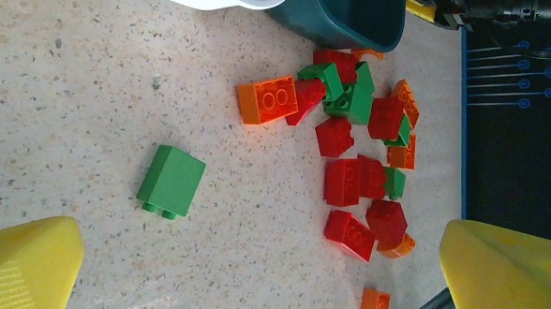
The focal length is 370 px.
> Regarding the picture, is the green brick located at 168,188 down or up from the dark teal tray located at 345,3?
Down.
> Moving the orange brick located at 266,101 horizontally to reach the green brick located at 168,188: right or left?
Left.
> Hey, in this wrist-cam shot, is the green brick located at 168,188 down or up from the orange brick located at 266,101?
Down.
> In the camera image, which side of the dark teal tray located at 345,3 is the hand on: right or left?
Left.
> The green brick located at 168,188 is where the dark teal tray located at 345,3 needs to go. Does it have to move closer to the camera or farther from the camera?
Closer.
